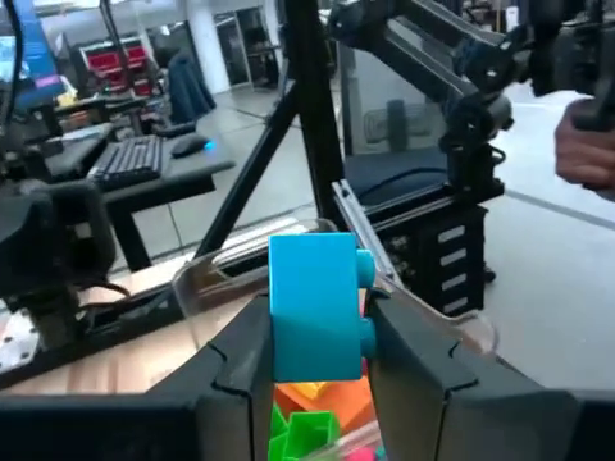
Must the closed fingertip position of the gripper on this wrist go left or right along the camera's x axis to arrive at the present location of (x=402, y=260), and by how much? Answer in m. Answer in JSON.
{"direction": "right", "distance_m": 0.134}

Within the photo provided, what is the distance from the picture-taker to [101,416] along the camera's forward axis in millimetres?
33

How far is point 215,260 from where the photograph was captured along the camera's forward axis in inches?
18.53

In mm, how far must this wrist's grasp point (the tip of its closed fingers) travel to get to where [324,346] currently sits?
24

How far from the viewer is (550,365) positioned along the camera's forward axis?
133.5 cm

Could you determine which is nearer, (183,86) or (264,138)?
(264,138)

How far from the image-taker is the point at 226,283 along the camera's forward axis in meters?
0.482

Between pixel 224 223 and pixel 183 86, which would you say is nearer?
pixel 224 223

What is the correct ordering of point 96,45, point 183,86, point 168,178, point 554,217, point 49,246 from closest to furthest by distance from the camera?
point 49,246
point 168,178
point 554,217
point 183,86
point 96,45

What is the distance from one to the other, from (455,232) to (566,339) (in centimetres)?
108.1

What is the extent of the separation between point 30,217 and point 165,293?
30.3 cm

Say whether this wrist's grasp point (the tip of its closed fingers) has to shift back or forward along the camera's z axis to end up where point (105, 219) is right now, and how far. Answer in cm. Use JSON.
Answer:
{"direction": "forward", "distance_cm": 14.6}

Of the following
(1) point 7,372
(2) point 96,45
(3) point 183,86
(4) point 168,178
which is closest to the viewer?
(1) point 7,372

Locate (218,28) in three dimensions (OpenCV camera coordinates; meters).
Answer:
(-0.920, -2.073, 4.211)

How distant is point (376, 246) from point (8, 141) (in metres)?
0.373

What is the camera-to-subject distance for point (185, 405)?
3.4 centimetres

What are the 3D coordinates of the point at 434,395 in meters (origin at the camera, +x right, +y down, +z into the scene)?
(0.019, 0.025, 0.064)

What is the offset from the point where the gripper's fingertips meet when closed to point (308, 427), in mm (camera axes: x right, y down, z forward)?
(-3, 108, 158)

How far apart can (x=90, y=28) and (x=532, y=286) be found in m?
4.302

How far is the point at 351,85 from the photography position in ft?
6.219

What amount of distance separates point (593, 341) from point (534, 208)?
0.998 metres

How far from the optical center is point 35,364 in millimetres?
446

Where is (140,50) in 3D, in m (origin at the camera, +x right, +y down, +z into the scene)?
(-1.676, -1.802, 4.045)

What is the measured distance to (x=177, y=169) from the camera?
0.936 meters

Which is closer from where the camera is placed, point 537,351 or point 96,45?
point 537,351

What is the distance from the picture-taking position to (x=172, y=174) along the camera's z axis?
90.9 cm

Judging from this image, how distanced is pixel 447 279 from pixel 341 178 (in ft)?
0.817
